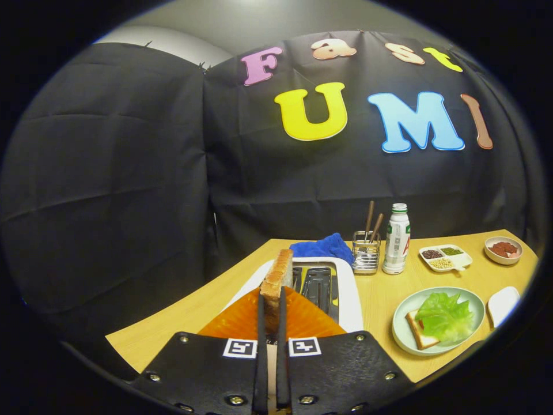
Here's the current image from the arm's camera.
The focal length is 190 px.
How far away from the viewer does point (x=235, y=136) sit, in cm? Estimated at 83.3 cm.
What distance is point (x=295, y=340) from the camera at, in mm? Estimated at 63 mm.
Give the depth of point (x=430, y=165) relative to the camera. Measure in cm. 50.6 cm or so.
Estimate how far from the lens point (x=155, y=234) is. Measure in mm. Around 667 mm.
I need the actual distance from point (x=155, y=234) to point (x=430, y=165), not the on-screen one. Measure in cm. Approximately 113.1 cm.
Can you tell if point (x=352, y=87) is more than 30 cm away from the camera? Yes
